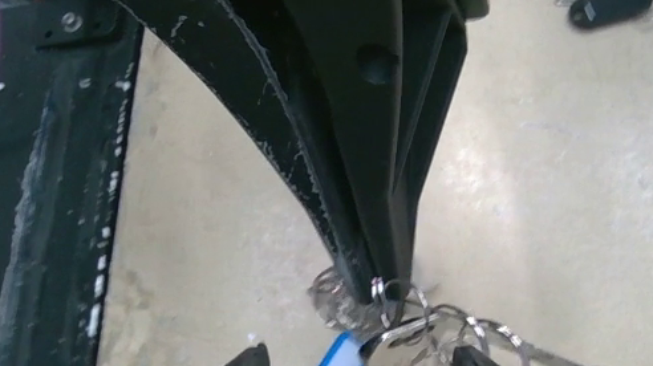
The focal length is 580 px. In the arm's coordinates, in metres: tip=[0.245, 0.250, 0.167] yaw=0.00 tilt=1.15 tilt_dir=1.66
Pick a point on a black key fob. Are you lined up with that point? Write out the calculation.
Black key fob: pixel (605, 8)
Going straight down, the gripper lands at: (374, 352)
Gap right in the image ≈ 0.114 m
Gap up in the image ≈ 0.216 m
Image right, in the arm's axes = (cos(yaw), sin(yaw)) = (cos(0.00), sin(0.00)) = (1.000, 0.000)
Image up, in the arm's axes = (-sin(yaw), cos(yaw)) = (0.000, 1.000)
Move = gap right × image right + gap up × image up = 0.114 × (1.000, 0.000) + 0.216 × (0.000, 1.000) = (0.114, 0.216) m
New position = tip + move = (0.245, 0.250) + (0.114, 0.216) = (0.359, 0.466) m
Length of the move = √(0.114² + 0.216²) = 0.244 m
Lined up (within 0.02 m)? 0.244 ≥ 0.02, so no
